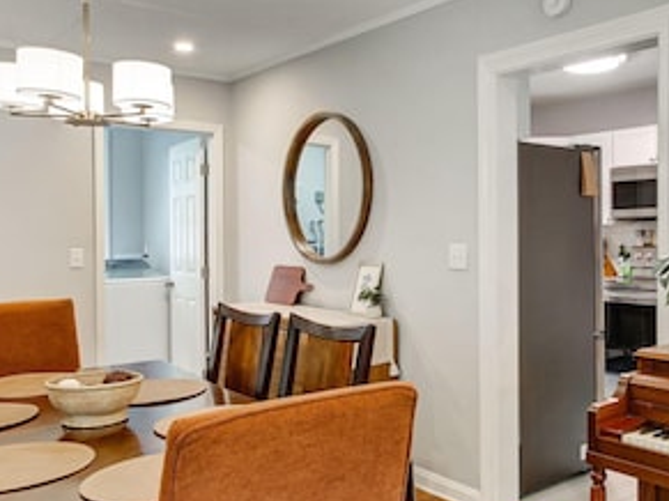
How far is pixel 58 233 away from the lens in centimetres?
453

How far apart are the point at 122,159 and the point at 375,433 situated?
21.9 ft

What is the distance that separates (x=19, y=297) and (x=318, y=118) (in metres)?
2.05

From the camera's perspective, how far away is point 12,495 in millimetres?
1588

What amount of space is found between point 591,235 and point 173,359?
3935 mm

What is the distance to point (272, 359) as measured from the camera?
272 cm

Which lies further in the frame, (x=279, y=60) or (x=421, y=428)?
(x=279, y=60)

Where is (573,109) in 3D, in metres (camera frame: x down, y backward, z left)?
(-1.32, -6.20, -2.24)

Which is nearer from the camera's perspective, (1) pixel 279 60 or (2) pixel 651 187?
(1) pixel 279 60

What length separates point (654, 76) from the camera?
16.4ft

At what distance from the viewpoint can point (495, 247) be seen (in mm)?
3055

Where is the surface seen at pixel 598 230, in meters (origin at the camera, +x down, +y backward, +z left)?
(-0.10, -3.54, -1.42)

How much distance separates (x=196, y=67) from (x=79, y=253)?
1.44 metres

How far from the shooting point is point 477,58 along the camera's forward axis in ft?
10.2

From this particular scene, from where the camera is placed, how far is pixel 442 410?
3.38 m

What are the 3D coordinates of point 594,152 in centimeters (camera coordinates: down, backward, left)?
(-51, -348, -137)

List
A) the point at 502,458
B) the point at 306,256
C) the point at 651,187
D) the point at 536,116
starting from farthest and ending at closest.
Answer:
the point at 536,116 > the point at 651,187 > the point at 306,256 > the point at 502,458

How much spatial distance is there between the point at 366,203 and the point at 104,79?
1993 mm

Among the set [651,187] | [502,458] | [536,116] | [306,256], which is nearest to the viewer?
[502,458]

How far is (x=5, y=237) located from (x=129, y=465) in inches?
121

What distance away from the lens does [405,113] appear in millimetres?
3530

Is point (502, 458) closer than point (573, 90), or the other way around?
point (502, 458)

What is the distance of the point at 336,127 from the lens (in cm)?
402
